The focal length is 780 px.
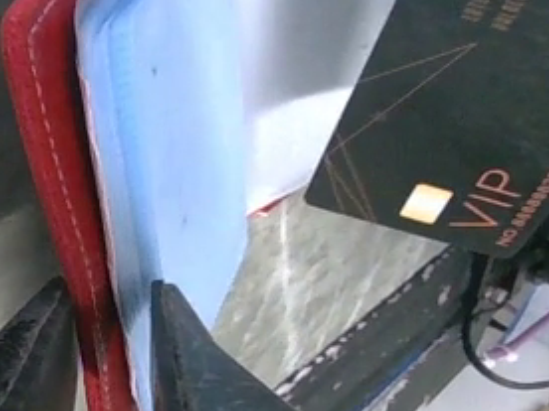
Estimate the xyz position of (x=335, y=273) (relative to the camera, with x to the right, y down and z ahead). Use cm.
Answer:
(2.2, 2.6, 31.1)

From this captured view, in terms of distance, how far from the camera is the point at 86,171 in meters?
0.130

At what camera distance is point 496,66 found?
17.0cm

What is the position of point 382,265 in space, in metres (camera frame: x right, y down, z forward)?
(0.045, 0.026, 0.348)

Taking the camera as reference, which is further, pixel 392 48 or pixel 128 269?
pixel 392 48

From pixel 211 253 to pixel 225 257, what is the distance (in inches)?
0.49

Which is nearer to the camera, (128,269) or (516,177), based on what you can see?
(128,269)

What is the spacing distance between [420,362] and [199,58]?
1.033ft

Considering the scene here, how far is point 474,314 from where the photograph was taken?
1.529 ft

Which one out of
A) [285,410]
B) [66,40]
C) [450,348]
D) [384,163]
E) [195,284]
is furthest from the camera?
[450,348]

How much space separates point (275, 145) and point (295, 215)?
6.6 cm

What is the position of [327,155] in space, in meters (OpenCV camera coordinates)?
(0.012, -0.012, 0.190)

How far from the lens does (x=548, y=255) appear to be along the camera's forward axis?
49.5cm

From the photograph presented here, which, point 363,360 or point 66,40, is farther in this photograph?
point 363,360

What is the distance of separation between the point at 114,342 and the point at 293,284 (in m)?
0.145

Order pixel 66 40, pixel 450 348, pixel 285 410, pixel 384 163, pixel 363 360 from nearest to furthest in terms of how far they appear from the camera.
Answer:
pixel 285 410, pixel 66 40, pixel 384 163, pixel 363 360, pixel 450 348

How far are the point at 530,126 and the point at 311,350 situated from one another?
168 mm

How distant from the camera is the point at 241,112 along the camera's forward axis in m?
0.187

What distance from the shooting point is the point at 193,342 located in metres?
0.107

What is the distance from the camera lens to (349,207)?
0.198 m

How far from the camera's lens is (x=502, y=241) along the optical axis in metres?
0.197

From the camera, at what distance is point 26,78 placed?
115mm

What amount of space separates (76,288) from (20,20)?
0.047 meters
